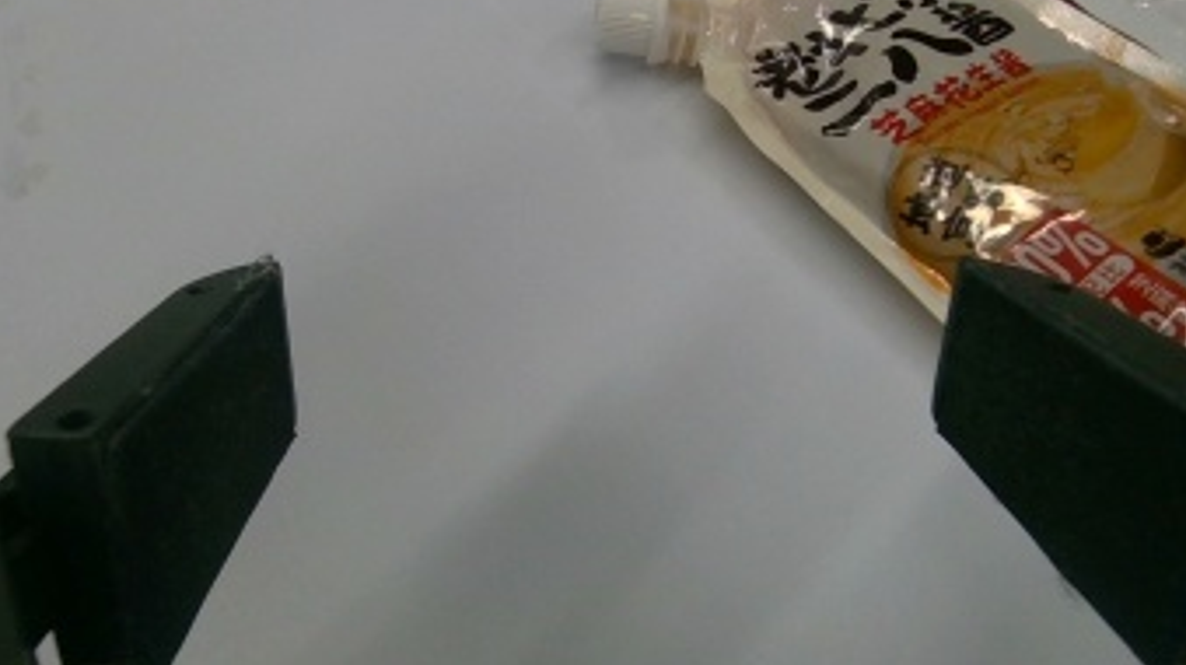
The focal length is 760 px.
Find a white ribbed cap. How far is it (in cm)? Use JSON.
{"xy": [631, 1], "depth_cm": 18.8}
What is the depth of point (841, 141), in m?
0.164
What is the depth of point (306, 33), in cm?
22.7
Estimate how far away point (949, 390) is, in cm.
9.3
